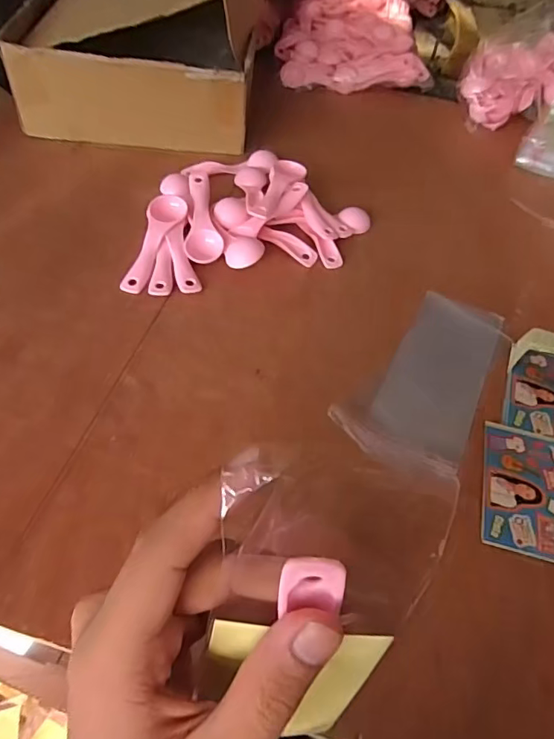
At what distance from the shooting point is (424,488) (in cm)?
34.7

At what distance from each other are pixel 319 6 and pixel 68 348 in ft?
2.45

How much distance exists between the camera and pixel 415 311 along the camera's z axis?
18.08 inches

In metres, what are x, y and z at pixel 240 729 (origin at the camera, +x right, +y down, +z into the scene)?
(-0.011, 0.103, 0.146)

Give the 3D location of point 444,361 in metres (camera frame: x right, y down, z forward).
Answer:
(0.139, -0.006, 0.423)

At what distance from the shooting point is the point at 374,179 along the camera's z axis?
0.60 meters

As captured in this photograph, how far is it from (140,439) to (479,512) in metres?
0.23

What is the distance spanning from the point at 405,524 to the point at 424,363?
143mm

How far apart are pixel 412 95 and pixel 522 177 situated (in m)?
0.23

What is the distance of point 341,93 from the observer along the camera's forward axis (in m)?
0.74

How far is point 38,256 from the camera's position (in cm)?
46.8

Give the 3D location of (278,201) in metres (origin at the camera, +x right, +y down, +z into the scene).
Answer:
(0.002, -0.167, 0.508)

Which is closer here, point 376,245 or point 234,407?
point 234,407

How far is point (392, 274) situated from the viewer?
0.49 m

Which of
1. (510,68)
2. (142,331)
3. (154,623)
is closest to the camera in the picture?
(154,623)

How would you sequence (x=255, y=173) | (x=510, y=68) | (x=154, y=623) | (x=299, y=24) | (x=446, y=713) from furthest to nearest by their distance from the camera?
(x=299, y=24), (x=510, y=68), (x=255, y=173), (x=446, y=713), (x=154, y=623)

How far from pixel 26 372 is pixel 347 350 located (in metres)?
0.25

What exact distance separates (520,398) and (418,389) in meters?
0.08

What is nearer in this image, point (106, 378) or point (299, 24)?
point (106, 378)

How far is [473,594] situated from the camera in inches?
12.14

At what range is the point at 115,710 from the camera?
0.467ft

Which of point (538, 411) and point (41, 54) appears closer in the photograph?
point (538, 411)

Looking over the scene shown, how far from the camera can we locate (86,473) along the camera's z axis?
1.111ft
